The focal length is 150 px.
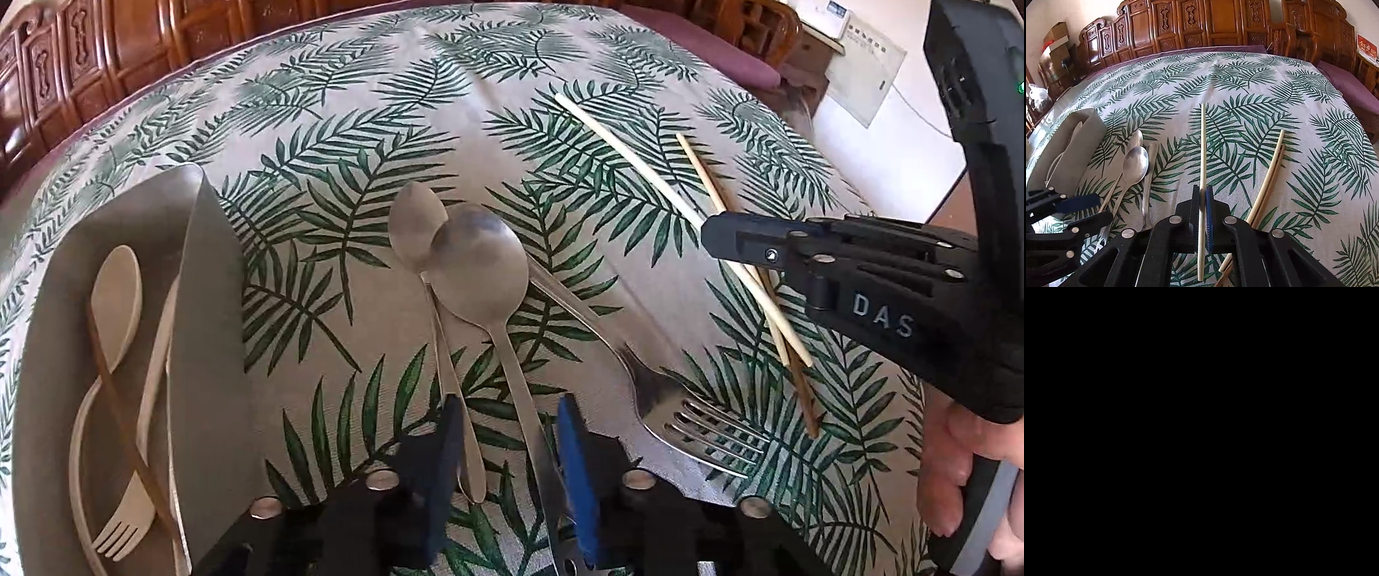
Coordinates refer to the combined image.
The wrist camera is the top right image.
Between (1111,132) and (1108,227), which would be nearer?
(1108,227)

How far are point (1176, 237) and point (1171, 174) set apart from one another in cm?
11.5

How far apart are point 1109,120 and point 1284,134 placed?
32.8cm

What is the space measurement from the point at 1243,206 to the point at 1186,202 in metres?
0.073

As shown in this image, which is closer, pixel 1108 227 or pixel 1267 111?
pixel 1108 227

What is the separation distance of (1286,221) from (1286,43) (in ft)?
2.265

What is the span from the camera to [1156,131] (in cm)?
23.3

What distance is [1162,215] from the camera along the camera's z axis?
0.144m

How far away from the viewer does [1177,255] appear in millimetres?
115

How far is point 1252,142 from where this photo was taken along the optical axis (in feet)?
0.637

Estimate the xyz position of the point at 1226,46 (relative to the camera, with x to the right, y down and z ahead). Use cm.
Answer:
(18.1, -73.6, 96.5)

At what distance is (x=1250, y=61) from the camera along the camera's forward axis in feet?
1.300

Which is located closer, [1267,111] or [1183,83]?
[1267,111]

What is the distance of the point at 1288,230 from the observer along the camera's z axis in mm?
115

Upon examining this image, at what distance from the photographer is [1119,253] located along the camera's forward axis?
47 millimetres

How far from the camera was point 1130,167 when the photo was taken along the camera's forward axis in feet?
0.619

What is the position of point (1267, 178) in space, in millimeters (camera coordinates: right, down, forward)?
(73, 39, 155)
